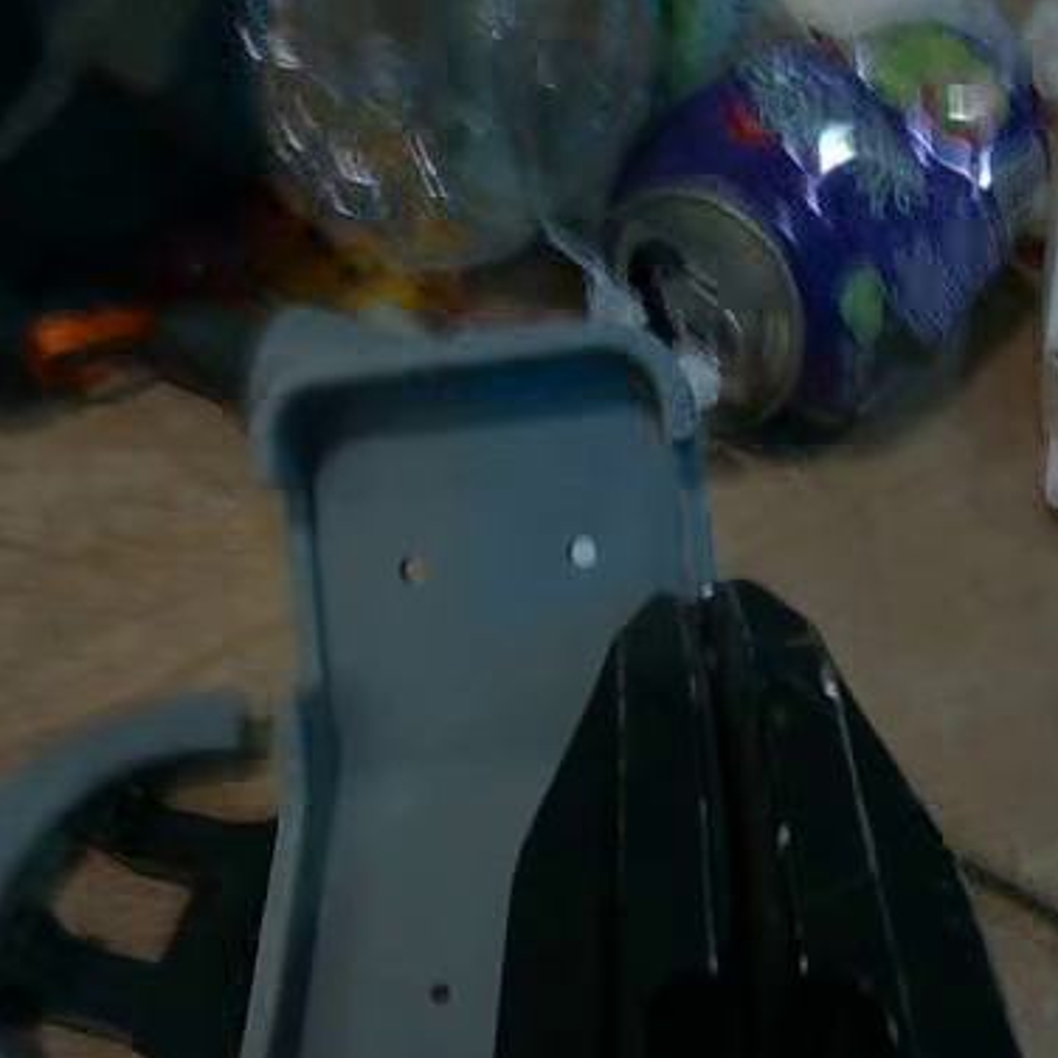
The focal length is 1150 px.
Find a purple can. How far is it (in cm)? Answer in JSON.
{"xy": [811, 226], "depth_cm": 20.8}
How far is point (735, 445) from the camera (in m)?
0.23
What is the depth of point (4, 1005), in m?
0.14
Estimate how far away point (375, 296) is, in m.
0.24
